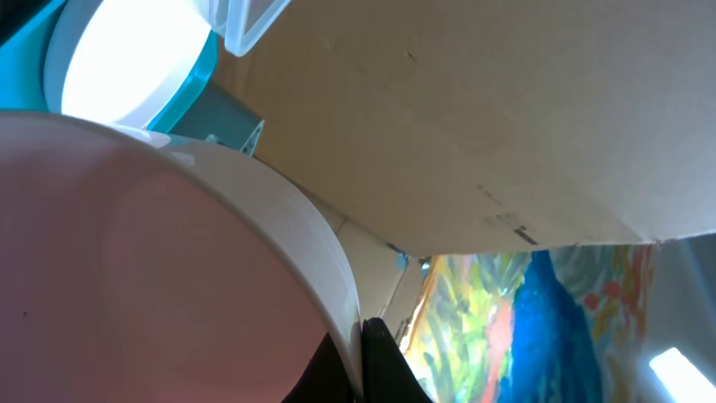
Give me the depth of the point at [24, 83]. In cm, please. Approx. 21.9 cm
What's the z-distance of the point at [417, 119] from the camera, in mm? Approx. 656 mm
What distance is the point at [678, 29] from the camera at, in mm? Approx. 360 mm
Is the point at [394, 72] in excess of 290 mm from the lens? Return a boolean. True
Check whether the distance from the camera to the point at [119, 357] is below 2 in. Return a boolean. False
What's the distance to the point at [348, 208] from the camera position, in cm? Approx. 122.0 cm
